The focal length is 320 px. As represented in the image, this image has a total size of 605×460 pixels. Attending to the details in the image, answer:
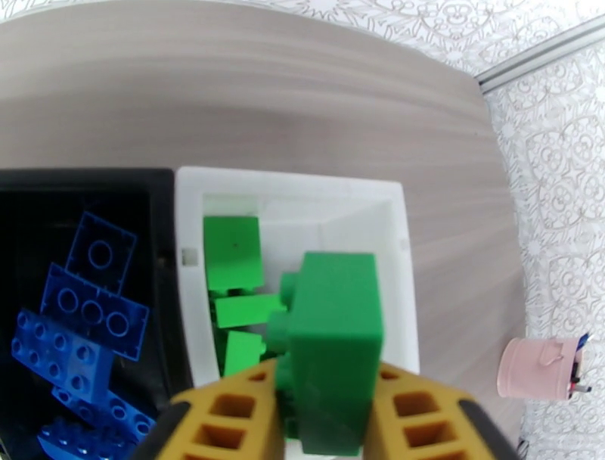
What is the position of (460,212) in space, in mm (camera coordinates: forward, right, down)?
(338, 168, -10)

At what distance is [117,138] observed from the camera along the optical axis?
0.172 metres

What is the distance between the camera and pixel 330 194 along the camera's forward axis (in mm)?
152

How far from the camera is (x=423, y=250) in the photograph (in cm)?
29.2

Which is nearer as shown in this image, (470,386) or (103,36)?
(103,36)

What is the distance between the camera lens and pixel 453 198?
13.17 inches

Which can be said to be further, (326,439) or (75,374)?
(75,374)

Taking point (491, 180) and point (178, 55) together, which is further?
point (491, 180)

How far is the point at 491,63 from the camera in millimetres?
414

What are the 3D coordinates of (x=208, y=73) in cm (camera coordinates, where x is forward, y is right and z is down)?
(21.3, -8.2, -11.2)

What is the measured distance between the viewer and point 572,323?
1.275 feet

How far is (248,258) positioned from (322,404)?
0.374 ft

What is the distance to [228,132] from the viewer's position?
0.214m

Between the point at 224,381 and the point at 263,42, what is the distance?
10.45 inches

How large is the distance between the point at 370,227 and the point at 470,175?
25.6cm

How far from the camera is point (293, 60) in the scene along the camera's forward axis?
0.258 m

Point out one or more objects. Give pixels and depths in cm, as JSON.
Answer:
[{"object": "green lego", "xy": [336, 347], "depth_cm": 5.6}]
